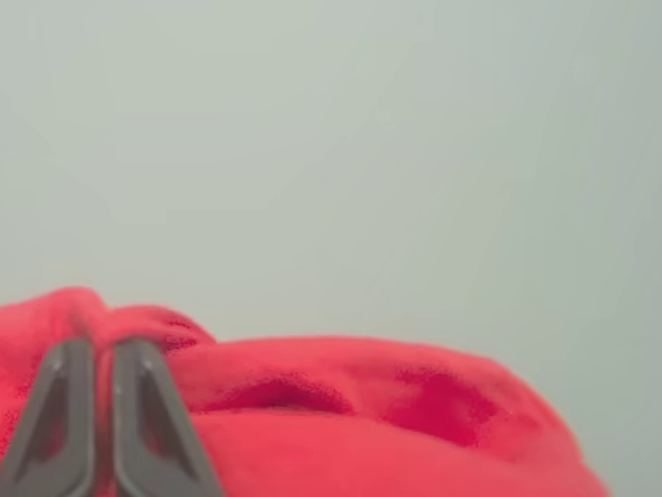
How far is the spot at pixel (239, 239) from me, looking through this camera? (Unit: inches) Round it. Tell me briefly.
It's roughly 26 inches from the lens.

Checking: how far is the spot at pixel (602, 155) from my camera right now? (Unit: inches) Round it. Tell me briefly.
It's roughly 24 inches from the lens.

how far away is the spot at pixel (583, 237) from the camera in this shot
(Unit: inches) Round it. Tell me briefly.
Approximately 24 inches.

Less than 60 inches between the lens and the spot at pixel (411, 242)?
yep

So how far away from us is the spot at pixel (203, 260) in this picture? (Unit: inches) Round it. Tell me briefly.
Approximately 27 inches.

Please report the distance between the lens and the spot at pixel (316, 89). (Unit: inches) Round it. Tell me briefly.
I'd say 25 inches.

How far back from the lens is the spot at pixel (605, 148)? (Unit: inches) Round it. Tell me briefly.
24 inches from the camera.

